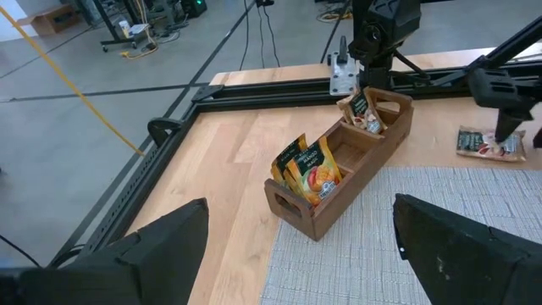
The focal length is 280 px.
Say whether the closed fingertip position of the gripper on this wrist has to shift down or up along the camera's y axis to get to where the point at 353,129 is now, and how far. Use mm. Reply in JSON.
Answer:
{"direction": "up", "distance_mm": 57}

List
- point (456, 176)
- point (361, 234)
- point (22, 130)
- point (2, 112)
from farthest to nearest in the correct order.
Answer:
1. point (2, 112)
2. point (22, 130)
3. point (456, 176)
4. point (361, 234)

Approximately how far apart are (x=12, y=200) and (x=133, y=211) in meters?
2.161

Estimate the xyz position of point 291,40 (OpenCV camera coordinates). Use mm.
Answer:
(207, -1287, 3058)

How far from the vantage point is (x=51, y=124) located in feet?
8.595

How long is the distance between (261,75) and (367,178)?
0.409 m

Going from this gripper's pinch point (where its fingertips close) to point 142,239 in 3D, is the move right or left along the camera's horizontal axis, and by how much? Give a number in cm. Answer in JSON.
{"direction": "left", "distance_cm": 4.4}

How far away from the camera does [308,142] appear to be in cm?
45.8

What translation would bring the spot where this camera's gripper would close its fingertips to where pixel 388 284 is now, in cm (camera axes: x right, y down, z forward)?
(10.7, 11.2, 16.7)

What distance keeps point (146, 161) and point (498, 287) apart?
0.516m

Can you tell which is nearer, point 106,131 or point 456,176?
point 456,176

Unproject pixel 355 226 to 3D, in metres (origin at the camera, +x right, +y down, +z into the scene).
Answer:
(0.099, 0.086, 0.330)

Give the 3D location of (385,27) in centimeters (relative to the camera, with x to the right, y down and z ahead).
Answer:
(16.7, -18.9, 40.4)

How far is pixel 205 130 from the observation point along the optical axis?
0.540 m

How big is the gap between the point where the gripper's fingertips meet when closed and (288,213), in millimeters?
228

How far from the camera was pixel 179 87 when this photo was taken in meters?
2.674

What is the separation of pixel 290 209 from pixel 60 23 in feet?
22.211

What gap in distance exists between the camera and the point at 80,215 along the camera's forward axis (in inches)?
64.48

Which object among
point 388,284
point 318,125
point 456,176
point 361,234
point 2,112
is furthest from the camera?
point 2,112

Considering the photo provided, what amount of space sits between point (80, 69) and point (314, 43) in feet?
10.253

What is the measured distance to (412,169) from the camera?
378 mm

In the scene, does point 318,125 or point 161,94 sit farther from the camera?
point 161,94

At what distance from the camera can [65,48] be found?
181.97 inches

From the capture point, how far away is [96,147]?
2160mm

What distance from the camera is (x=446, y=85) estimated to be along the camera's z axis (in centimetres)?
46.2

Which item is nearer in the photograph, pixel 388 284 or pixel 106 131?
pixel 388 284

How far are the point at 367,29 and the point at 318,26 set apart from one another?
3.116m
